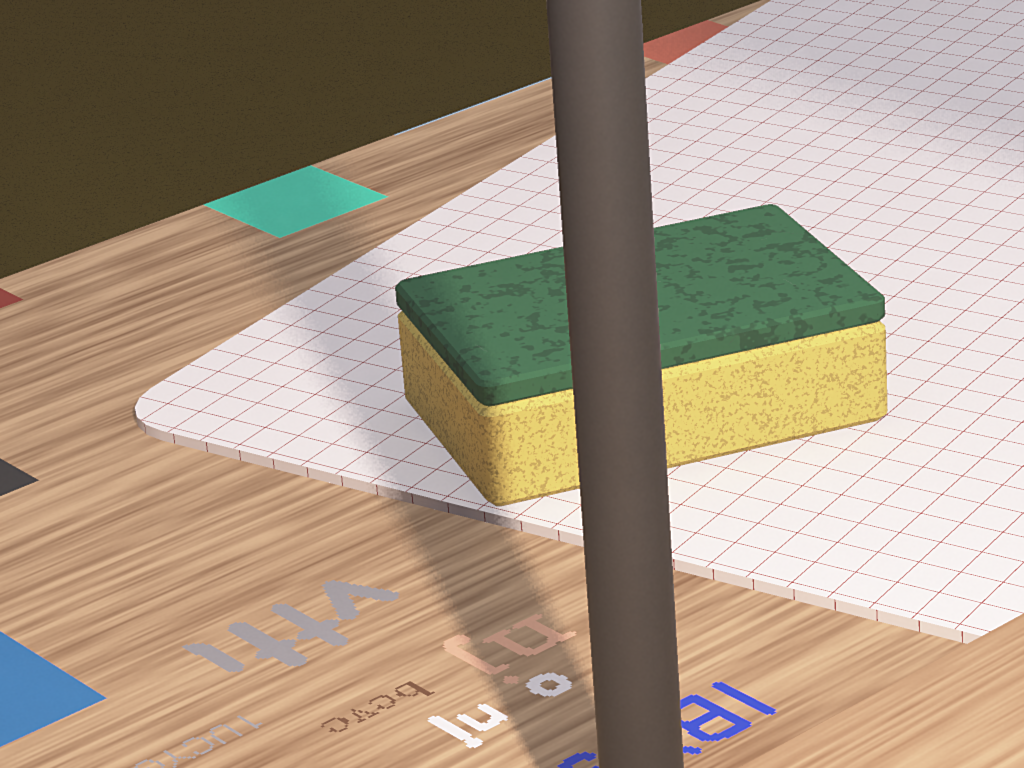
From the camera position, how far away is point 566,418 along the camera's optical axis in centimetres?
73.3

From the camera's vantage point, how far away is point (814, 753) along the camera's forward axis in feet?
2.019

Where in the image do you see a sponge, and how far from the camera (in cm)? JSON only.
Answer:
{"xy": [725, 345], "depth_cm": 73.9}

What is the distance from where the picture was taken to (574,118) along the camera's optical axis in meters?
0.538

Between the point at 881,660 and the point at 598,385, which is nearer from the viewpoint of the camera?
the point at 598,385

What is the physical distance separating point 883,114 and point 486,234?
125 mm

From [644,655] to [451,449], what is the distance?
18.4cm

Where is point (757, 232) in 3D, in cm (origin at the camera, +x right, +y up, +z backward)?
(5.6, 3.4, -78.5)

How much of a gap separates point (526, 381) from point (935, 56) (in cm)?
28.0

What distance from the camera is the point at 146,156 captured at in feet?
10.023

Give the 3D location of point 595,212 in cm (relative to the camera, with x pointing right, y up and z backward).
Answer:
(1.3, 2.7, -54.3)

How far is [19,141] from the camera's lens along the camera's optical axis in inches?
122.45

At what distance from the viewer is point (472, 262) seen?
2.811 ft

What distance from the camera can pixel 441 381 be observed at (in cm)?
75.1

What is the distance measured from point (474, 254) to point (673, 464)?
0.435 feet

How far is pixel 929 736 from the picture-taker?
61.8 centimetres

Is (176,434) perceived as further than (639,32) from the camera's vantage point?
Yes

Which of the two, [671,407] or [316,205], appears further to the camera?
[316,205]
